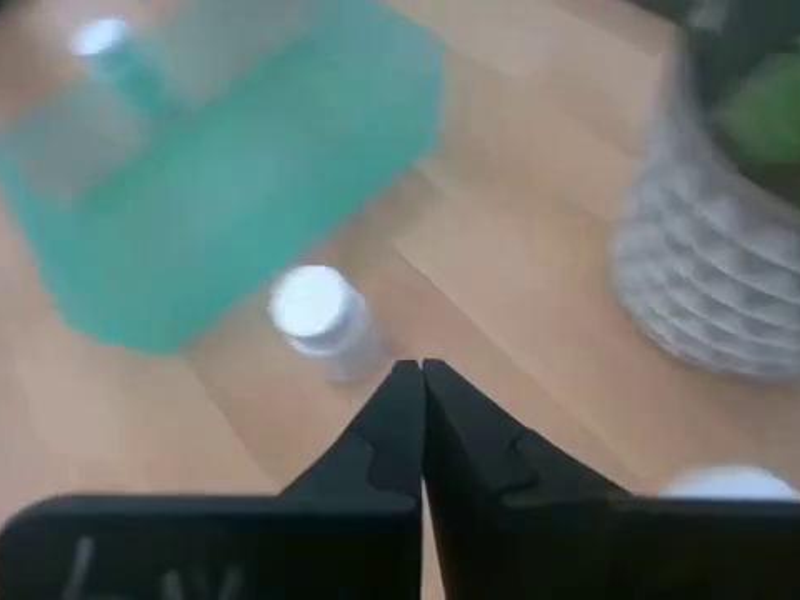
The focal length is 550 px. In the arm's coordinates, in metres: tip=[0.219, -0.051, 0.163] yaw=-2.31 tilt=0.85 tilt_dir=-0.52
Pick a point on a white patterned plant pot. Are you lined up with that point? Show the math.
White patterned plant pot: pixel (752, 292)
Where the gripper would land if it went straight down: (470, 498)
Gap right in the picture ≈ 0.109 m
Gap up in the picture ≈ 0.057 m
Picture right, in the arm's axes = (cos(yaw), sin(yaw)) = (cos(-2.31), sin(-2.31)) = (-0.674, -0.739)
Picture up, in the arm's axes = (-sin(yaw), cos(yaw)) = (0.739, -0.674)
Move = gap right × picture right + gap up × picture up = 0.109 × (-0.674, -0.739) + 0.057 × (0.739, -0.674) = (-0.031, -0.119) m
Target = tip + move = (0.219, -0.051) + (-0.031, -0.119) = (0.188, -0.170) m
Length of the move = √((-0.031)² + (-0.119)²) = 0.123 m
Lined up (within 0.02 m)? 0.123 ≥ 0.02, so no
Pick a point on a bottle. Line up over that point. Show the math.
Bottle: pixel (319, 309)
Where the gripper would land if it went straight down: (470, 498)
Gap right in the picture ≈ -0.056 m
Gap up in the picture ≈ 0.072 m
Picture right, in the arm's axes = (cos(yaw), sin(yaw)) = (cos(-2.31), sin(-2.31)) = (-0.674, -0.739)
Picture up, in the arm's axes = (-sin(yaw), cos(yaw)) = (0.739, -0.674)
Move = gap right × picture right + gap up × picture up = -0.056 × (-0.674, -0.739) + 0.072 × (0.739, -0.674) = (0.091, -0.007) m
Target = tip + move = (0.219, -0.051) + (0.091, -0.007) = (0.310, -0.058) m
Length of the move = √(0.091² + (-0.007)²) = 0.091 m
Lined up before the move (within 0.02 m)? 0.091 ≥ 0.02, so no
